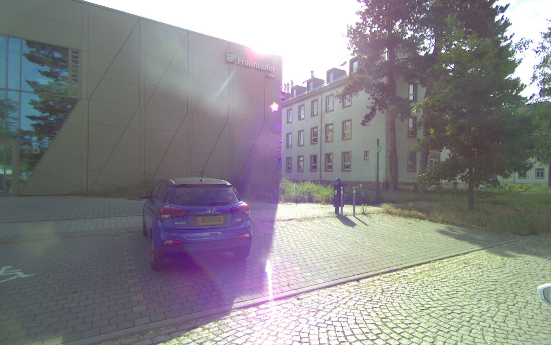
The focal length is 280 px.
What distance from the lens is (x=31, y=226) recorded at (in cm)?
714

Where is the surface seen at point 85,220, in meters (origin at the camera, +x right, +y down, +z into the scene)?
(-5.48, 1.26, 8.05)

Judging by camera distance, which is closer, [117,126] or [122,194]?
[122,194]

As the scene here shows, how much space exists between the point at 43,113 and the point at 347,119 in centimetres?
3593

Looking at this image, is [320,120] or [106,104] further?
[320,120]

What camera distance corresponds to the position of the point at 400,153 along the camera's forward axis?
28770 millimetres

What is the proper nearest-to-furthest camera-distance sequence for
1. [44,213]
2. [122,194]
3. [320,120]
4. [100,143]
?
[44,213]
[122,194]
[100,143]
[320,120]

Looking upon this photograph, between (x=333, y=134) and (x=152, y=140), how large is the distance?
22.0 meters

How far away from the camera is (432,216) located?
419 inches

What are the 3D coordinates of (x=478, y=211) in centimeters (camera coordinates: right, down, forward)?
(787, 137, 1106)

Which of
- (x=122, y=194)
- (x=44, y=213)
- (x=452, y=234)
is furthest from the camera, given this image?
(x=122, y=194)

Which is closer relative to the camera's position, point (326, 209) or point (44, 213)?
point (44, 213)

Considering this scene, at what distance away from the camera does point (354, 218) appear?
1005 centimetres

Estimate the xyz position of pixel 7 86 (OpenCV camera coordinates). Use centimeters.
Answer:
(-1286, -401, 1344)

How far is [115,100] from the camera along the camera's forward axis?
15762mm

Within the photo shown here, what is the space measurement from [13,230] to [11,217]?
2.11m

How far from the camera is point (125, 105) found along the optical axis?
16022 millimetres

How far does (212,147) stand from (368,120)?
1756 centimetres

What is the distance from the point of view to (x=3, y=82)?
525 inches

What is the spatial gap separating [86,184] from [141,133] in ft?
12.7

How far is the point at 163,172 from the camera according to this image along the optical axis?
56.1 ft

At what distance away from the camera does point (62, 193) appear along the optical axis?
13.9 m

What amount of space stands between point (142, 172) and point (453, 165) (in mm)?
15768
